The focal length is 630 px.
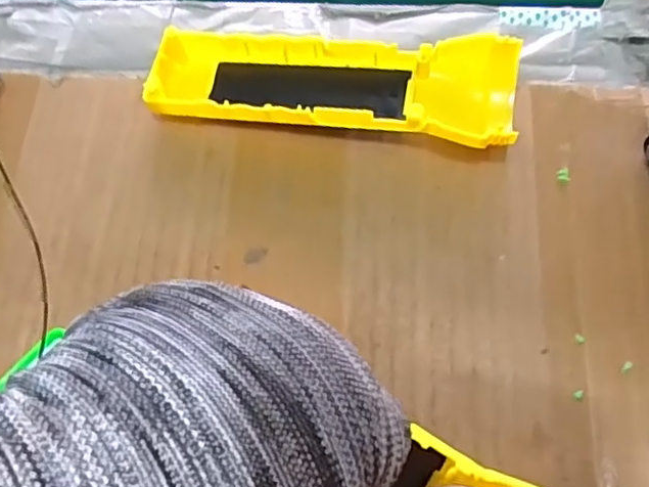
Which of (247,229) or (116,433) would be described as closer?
(116,433)

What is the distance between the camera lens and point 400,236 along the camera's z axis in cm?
27.0

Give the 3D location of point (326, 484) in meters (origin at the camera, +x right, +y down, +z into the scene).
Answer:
(0.000, 0.049, 0.130)

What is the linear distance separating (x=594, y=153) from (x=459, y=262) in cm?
8.0

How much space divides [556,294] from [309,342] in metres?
0.15

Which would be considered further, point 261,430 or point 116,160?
point 116,160

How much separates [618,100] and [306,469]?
0.24m

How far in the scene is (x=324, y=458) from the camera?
0.13 m

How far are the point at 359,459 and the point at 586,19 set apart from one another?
0.27 meters

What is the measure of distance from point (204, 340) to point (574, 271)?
0.17 metres

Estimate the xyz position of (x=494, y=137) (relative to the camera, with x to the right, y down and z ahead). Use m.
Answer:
(0.069, -0.043, 0.257)

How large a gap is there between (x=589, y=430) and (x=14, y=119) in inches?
11.19

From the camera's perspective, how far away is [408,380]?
0.804 ft

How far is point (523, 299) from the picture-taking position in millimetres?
256

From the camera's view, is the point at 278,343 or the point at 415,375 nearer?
the point at 278,343

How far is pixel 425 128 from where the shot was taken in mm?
265

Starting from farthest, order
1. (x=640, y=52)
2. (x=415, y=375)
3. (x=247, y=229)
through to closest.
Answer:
(x=640, y=52), (x=247, y=229), (x=415, y=375)

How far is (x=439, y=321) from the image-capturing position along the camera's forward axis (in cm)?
25.4

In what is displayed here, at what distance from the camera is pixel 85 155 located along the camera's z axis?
29.3 cm

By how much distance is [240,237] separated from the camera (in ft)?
0.89

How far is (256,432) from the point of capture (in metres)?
0.13

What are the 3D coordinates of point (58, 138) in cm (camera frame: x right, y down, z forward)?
(-12.5, -4.9, 29.7)

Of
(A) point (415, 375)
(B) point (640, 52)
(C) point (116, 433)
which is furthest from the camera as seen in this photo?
(B) point (640, 52)
